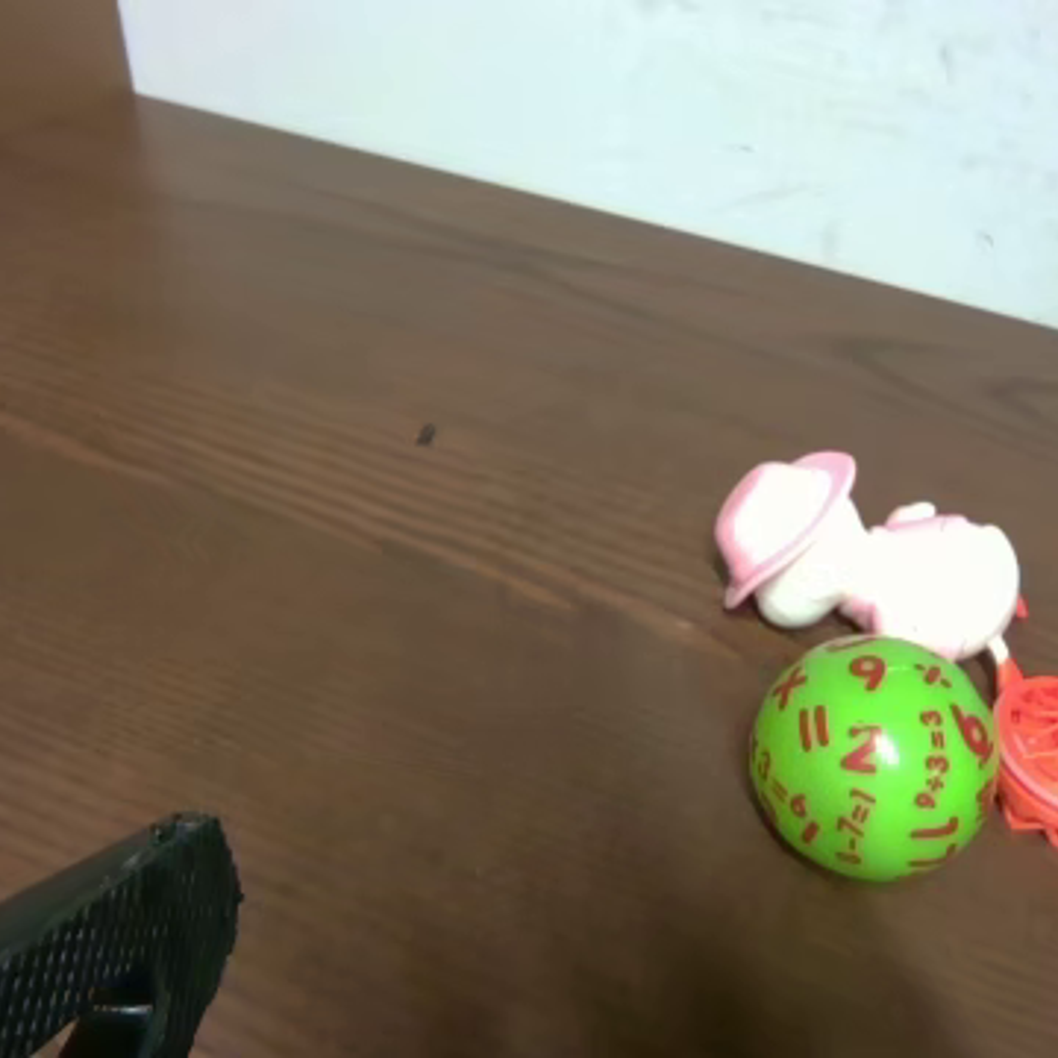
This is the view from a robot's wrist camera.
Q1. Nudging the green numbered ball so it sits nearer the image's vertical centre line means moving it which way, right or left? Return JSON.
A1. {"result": "left"}

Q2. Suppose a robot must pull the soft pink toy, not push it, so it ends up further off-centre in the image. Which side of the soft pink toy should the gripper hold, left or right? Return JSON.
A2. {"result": "right"}

